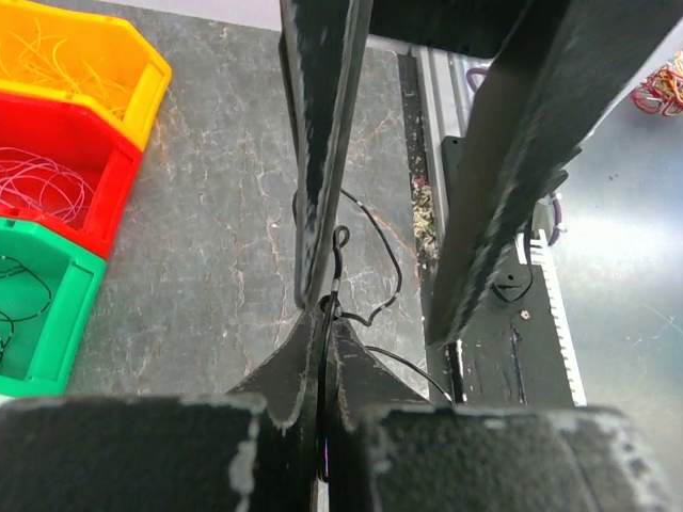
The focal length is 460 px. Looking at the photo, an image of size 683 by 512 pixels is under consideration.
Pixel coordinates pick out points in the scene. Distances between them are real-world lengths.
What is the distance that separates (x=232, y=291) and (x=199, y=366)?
0.07 metres

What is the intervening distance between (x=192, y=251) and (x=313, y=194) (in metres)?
0.38

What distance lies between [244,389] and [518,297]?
1.439 ft

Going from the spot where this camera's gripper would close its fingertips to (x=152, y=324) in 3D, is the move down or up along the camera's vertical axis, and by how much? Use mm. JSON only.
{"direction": "down", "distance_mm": 41}

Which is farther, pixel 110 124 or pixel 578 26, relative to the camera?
pixel 110 124

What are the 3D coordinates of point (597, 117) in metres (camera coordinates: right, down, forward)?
(0.043, -0.023, 0.078)

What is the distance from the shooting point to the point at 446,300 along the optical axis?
10.0cm

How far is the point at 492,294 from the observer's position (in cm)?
48.3

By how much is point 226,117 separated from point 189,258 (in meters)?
0.18

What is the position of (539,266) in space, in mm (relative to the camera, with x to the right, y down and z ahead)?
(219, 11, 514)

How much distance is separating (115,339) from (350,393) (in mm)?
364

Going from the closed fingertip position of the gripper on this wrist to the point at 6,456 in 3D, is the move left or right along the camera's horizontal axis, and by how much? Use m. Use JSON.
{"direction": "left", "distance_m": 0.016}

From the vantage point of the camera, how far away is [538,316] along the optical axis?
1.584 ft

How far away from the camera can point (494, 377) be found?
1.456ft

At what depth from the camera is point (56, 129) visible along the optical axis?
0.41 meters

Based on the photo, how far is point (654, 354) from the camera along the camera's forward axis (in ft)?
1.62

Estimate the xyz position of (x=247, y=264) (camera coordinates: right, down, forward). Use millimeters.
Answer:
(-92, 8, 444)

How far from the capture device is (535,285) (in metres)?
0.50

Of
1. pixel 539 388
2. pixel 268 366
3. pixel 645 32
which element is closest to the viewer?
pixel 645 32

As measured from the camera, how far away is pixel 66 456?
30 millimetres

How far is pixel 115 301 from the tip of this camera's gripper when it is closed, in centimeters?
31.7

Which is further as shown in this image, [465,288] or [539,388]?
[539,388]

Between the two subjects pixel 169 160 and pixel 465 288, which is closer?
pixel 465 288

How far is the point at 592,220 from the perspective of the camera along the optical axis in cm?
56.9

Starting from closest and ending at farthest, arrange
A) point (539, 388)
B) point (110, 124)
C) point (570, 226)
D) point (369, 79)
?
1. point (110, 124)
2. point (539, 388)
3. point (570, 226)
4. point (369, 79)

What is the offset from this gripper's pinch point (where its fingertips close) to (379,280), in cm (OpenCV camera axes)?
(4.4, 0.5, 31.9)

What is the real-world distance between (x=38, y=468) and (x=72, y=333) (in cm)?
37.1
